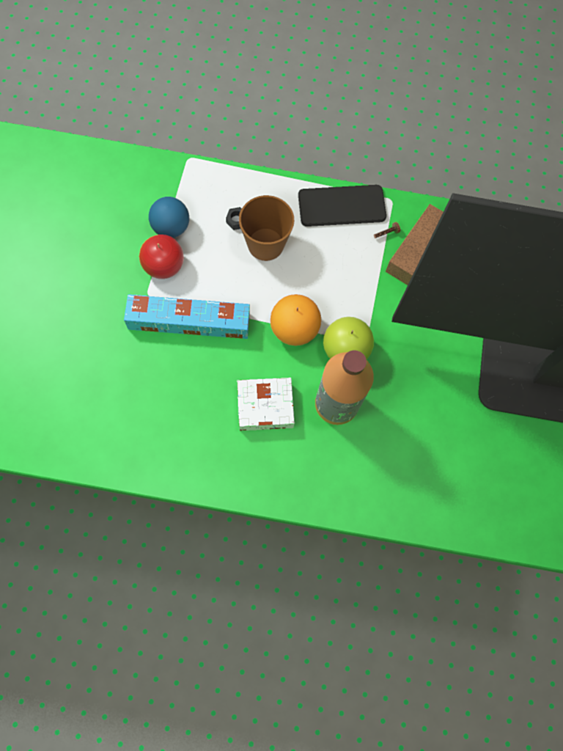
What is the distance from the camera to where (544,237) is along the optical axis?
2.538 ft

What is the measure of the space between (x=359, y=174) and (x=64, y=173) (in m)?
1.107

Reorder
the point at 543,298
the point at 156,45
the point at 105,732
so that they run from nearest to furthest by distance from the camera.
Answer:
the point at 543,298 → the point at 105,732 → the point at 156,45

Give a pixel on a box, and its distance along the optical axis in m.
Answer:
[265, 404], 1.069 m

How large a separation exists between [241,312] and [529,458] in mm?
500

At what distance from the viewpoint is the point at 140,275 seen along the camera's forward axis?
1.159 m

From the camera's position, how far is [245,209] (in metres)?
1.120

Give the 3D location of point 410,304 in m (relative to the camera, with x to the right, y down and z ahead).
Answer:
(0.181, -0.099, 0.989)

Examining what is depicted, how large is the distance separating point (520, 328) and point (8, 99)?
1.800 m

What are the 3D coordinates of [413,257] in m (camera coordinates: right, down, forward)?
(0.213, -0.192, 1.145)

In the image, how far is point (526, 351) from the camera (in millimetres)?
1134

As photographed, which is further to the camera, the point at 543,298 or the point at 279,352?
the point at 279,352

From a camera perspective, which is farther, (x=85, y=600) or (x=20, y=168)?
(x=85, y=600)

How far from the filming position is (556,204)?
2100 mm

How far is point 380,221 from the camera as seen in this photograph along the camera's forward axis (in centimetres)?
120.1

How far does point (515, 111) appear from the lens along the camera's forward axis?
219.7cm

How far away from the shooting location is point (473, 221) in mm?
768

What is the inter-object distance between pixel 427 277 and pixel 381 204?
1.131 feet
